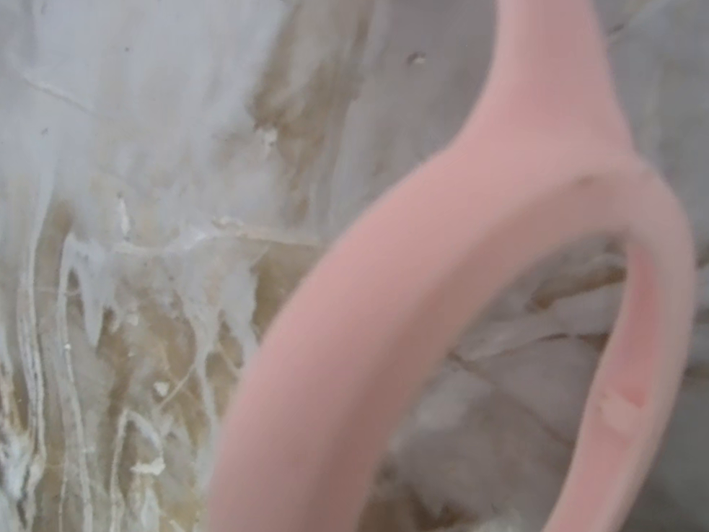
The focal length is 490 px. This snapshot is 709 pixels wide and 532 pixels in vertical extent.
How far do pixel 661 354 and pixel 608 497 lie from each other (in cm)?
2.6

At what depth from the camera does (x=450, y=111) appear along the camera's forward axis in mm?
90

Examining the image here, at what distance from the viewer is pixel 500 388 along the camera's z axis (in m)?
0.090

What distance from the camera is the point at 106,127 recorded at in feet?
0.453

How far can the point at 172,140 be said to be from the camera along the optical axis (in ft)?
0.416

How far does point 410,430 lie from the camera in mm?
101

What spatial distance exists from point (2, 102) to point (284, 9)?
10.3 cm

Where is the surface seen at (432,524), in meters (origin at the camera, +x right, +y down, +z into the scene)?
(0.017, 0.052, 0.100)

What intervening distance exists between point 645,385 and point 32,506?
202 mm

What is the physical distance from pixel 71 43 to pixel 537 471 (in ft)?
0.497

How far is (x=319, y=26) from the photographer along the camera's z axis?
103mm

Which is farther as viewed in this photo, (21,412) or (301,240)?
(21,412)

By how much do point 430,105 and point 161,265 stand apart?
0.081 m

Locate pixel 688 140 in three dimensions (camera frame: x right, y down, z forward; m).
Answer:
(0.052, -0.018, 0.071)

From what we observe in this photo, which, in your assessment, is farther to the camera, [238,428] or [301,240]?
[301,240]

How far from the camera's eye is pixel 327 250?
107 mm

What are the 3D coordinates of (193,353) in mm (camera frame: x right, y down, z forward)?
(-41, 22, 131)

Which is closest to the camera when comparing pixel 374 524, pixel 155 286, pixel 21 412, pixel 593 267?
pixel 593 267

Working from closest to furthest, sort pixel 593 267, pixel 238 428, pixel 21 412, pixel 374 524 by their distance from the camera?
pixel 238 428
pixel 593 267
pixel 374 524
pixel 21 412

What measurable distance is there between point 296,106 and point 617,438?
0.087m

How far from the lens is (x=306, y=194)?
108 millimetres

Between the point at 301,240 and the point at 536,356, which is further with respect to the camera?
the point at 301,240

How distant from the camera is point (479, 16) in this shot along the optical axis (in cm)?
8.6
